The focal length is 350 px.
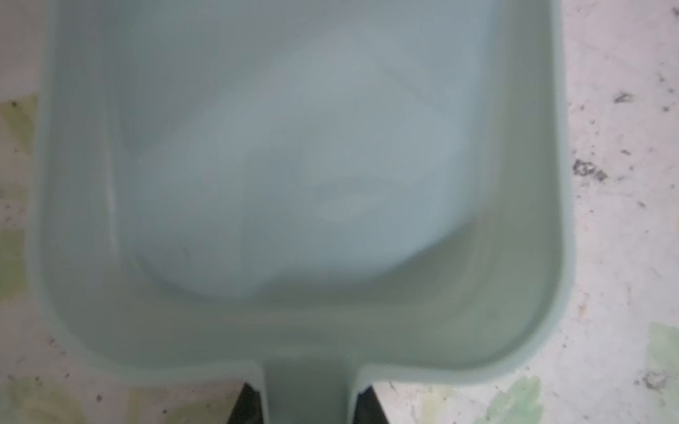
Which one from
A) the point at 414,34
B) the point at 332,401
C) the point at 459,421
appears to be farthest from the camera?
the point at 459,421

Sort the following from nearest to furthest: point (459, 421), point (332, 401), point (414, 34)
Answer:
point (332, 401) < point (414, 34) < point (459, 421)

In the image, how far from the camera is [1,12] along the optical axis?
8.2 cm

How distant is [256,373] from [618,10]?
0.504ft

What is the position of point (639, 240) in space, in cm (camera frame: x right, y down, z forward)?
(10.2, 0.8, 13.2)

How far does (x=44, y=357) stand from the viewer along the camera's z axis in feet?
0.304

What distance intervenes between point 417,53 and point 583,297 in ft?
0.312

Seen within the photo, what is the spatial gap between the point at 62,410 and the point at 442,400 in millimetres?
113

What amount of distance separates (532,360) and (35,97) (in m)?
0.169

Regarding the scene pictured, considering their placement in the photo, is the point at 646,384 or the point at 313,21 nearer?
the point at 313,21

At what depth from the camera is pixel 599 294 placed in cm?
13.0

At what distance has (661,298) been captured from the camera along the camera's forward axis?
0.446 ft

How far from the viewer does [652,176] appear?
0.131 m

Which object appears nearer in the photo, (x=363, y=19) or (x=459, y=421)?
(x=363, y=19)

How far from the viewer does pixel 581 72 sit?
0.399 ft

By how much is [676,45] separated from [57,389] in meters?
0.221

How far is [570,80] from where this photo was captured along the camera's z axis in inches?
4.76

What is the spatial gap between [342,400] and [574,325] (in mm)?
92

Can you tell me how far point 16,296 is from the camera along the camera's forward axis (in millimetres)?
90

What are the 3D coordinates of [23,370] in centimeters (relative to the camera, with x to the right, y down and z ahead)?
(-8.7, 4.1, 9.2)

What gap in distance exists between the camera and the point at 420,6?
0.334ft

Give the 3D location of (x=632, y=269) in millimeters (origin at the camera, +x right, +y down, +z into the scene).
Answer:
(100, 18, 132)

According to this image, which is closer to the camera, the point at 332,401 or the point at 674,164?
the point at 332,401
